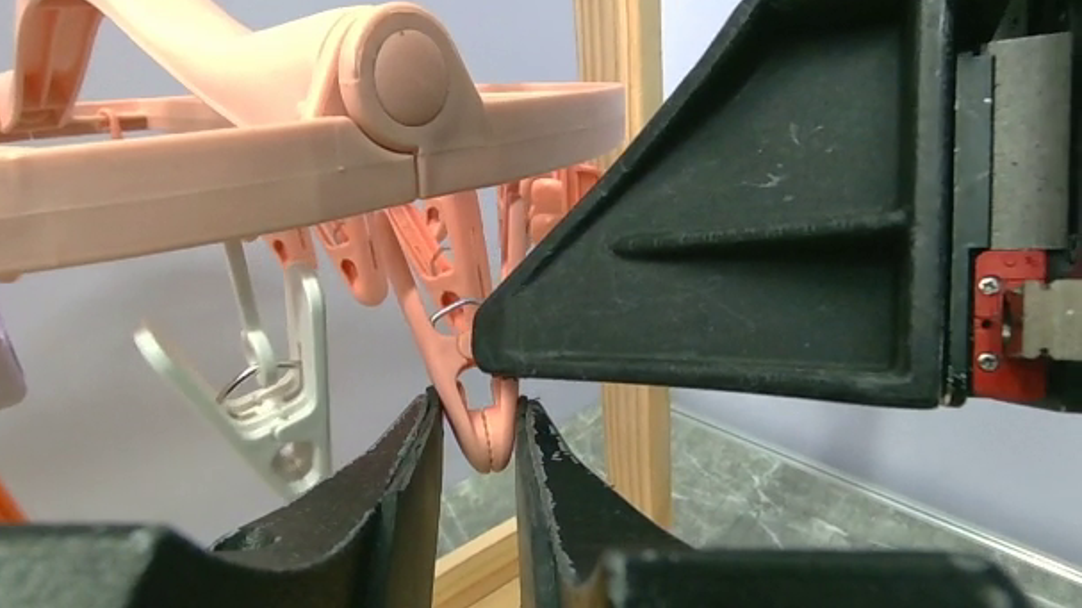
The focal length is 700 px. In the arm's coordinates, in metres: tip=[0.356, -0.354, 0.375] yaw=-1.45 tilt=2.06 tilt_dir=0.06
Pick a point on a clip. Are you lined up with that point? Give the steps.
Clip: pixel (275, 425)
Where the gripper would land if lowered vertically: (481, 413)
Gap right in the picture ≈ -0.037 m
Gap up in the picture ≈ -0.016 m
Picture right, in the arm's axes = (cos(yaw), sin(yaw)) = (cos(-1.45), sin(-1.45)) = (0.121, -0.993)
Picture up, in the arm's axes = (-sin(yaw), cos(yaw)) = (0.993, 0.121)
Move = gap right * picture right + gap up * picture up = -0.037 * (0.121, -0.993) + (-0.016) * (0.993, 0.121) = (-0.020, 0.035) m
New position = tip + move = (0.356, -0.354) + (-0.020, 0.035) = (0.336, -0.319) m
Length of the move = sqrt((-0.020)^2 + 0.035^2) = 0.040 m
Lined up (within 0.02 m)? 0.040 >= 0.02, so no
